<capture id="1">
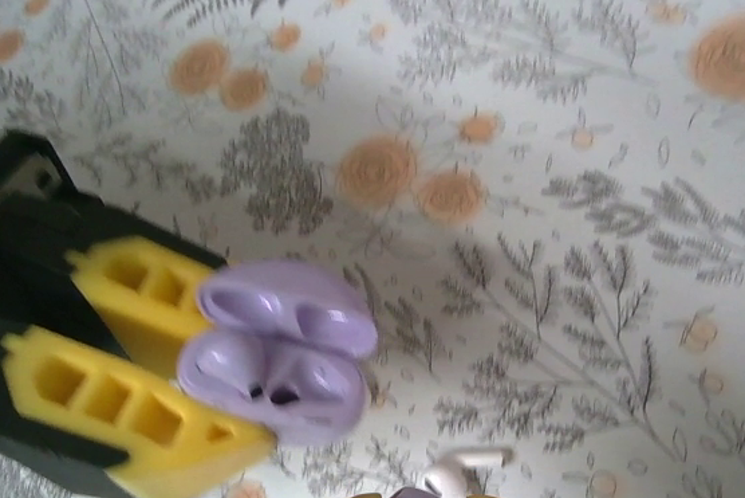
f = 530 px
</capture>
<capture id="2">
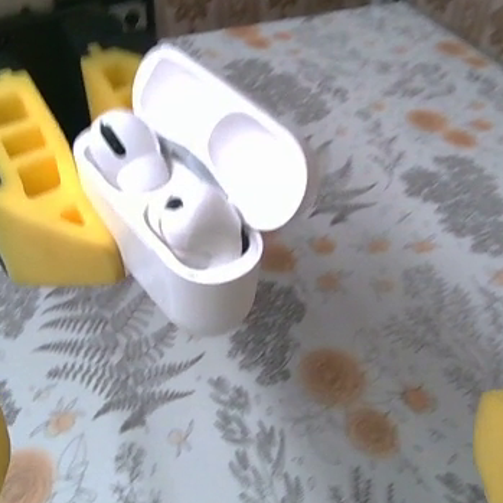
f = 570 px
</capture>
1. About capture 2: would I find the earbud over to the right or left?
Left.
